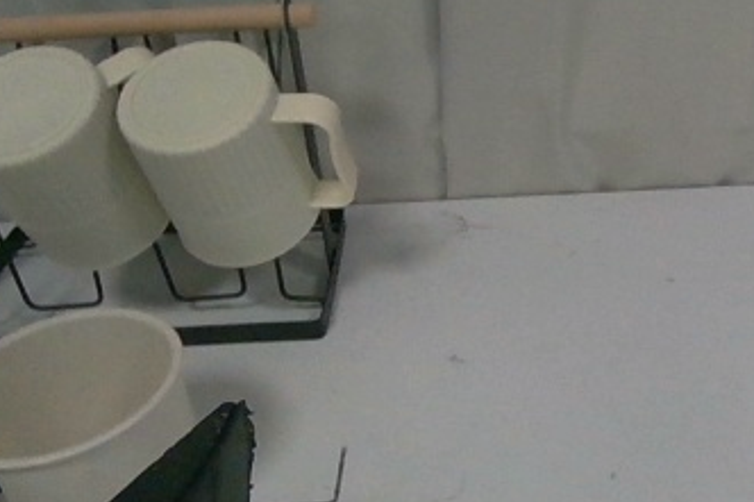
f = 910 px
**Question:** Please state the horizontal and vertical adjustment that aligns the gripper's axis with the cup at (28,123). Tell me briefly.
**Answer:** You'd move 23.6 centimetres left and 10.9 centimetres down.

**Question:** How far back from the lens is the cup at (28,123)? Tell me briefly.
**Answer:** 42.2 centimetres from the camera.

